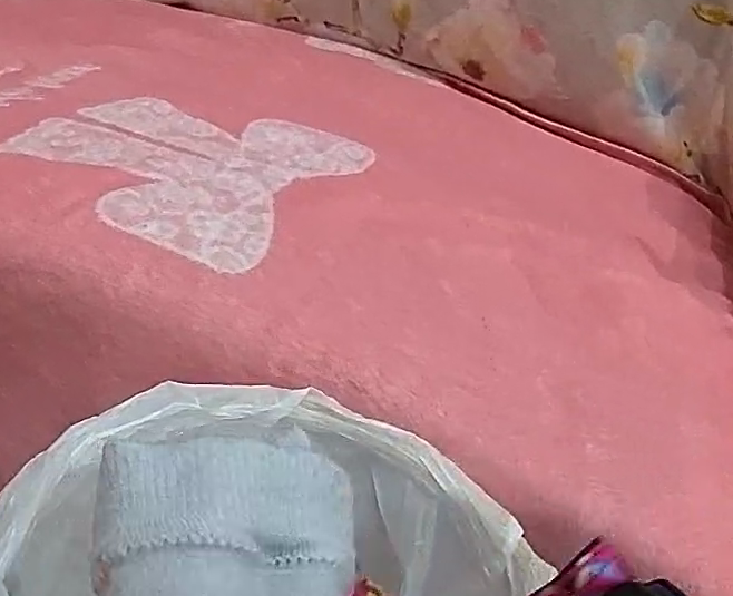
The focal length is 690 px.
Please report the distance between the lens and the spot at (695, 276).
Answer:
62.9 centimetres.
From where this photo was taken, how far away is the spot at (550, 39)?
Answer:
84.7 centimetres.
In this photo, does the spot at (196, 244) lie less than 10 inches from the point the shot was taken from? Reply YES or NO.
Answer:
NO.
